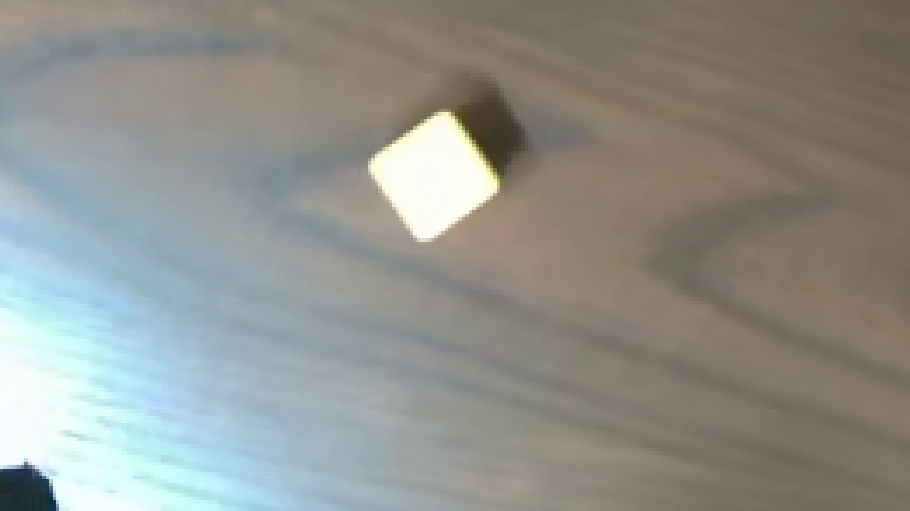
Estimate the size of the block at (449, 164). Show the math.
Real size ≈ 3.2 cm
Edges: (393, 202), (481, 144)
Size in the image = √((481 − 393)² + (202 − 144)²) = 105 px
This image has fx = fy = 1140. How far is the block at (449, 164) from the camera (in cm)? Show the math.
Depth = focal length × real size / size in the image = 1140 × 3.2 / 105 = 34.7 cm
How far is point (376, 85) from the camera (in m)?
0.380
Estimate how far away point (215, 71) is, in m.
0.374
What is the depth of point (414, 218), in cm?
35.0
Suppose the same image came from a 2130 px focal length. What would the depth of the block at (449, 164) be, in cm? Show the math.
Depth = focal length × real size / size in the image = 2130 × 3.2 / 105 = 64.9 cm
